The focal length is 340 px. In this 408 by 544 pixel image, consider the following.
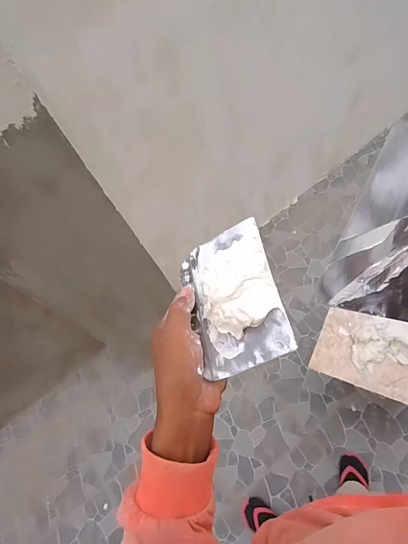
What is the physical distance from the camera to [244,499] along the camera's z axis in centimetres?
111.4

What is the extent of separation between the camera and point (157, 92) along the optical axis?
3.568 ft

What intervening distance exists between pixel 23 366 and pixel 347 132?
1.80 m

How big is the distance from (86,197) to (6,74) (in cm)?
24.4

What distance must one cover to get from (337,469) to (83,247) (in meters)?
1.14

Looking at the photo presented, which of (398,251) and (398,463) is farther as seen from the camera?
(398,463)

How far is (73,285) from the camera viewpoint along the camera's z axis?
96.6 cm

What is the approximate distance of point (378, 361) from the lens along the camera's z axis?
0.94 metres

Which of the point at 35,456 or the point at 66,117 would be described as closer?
the point at 66,117

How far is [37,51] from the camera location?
0.84m

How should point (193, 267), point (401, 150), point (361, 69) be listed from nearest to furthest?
point (401, 150) < point (193, 267) < point (361, 69)

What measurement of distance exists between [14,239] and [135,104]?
522 millimetres

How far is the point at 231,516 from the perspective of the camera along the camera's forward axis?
1.10 metres

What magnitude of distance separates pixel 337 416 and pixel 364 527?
38.43 inches

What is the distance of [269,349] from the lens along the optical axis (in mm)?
267

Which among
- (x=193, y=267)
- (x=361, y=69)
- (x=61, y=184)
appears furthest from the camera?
(x=361, y=69)

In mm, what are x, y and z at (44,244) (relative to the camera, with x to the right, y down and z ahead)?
(-358, -50, 846)

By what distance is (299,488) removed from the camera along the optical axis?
1101mm

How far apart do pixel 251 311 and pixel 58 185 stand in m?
0.66

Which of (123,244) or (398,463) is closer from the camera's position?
(123,244)

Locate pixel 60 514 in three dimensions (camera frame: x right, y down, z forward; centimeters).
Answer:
(-54.6, 93.6, 122.2)

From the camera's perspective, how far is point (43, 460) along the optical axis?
1.33 m

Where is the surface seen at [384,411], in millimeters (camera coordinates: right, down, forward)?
(714, 553, 1174)
